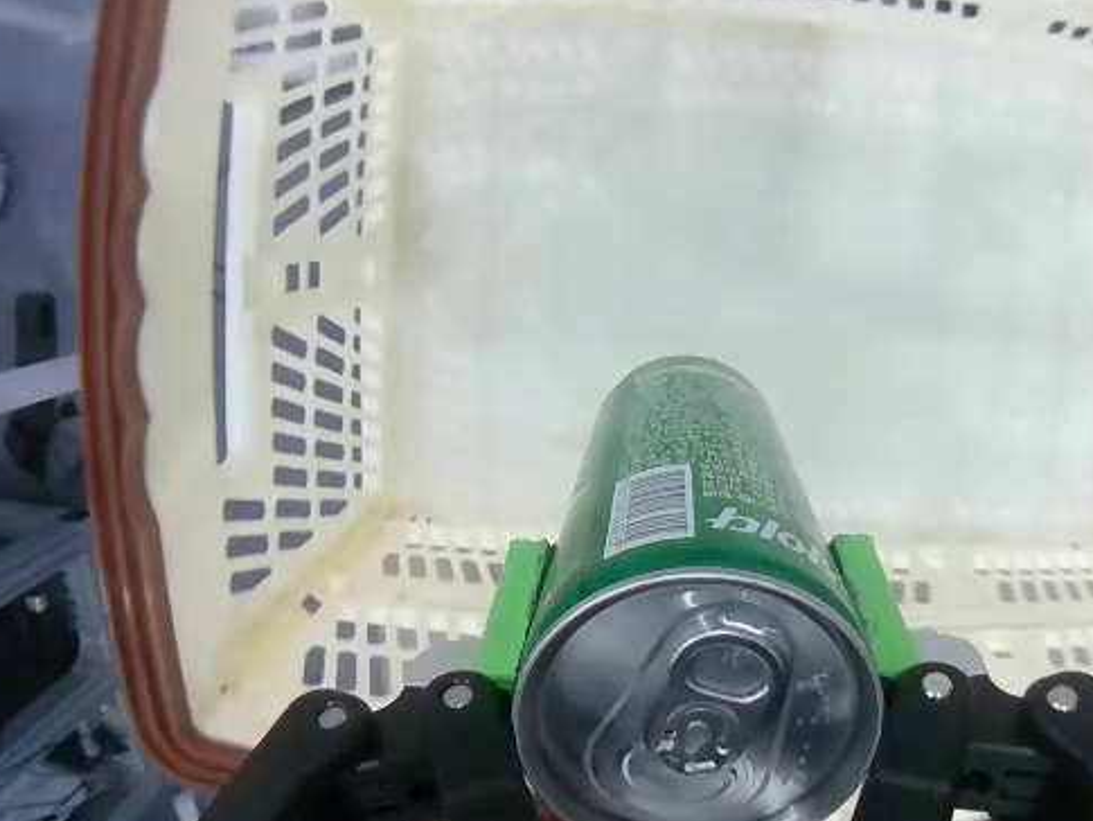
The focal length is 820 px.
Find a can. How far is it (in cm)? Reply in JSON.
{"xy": [697, 691], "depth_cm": 10.4}
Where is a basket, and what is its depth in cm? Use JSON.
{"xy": [956, 125], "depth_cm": 34.1}
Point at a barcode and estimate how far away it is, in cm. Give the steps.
Pixel: (652, 510)
Edges: (609, 518), (692, 497)
Span in pixels = sqrt((692 - 609)^2 + (518 - 497)^2) = 86 px
Actual span: about 1.3 cm
Depth = focal length * actual span / span in pixels = 820 * 1.3 / 86 = 12.4 cm
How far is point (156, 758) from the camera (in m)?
0.172
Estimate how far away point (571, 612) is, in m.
0.102
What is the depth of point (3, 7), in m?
1.148
